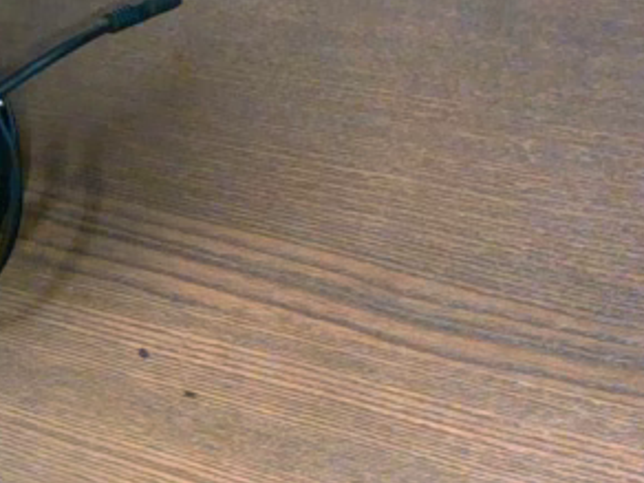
Say the depth of the spot at pixel (585, 422). 28.0 centimetres
So how far away from us is the spot at pixel (215, 373) in this picture? 28.4 centimetres
For the log: distance between the spot at pixel (539, 325) and the spot at pixel (384, 111)? 10.8 centimetres
Give me the depth of the spot at pixel (567, 155). 31.5 centimetres
The spot at pixel (166, 104) is how far from the camera? 32.4 centimetres
How far away from the viewer does the spot at pixel (82, 122) sit? 32.1 centimetres
What distance is the spot at pixel (539, 325) from the camera at? 29.2 centimetres
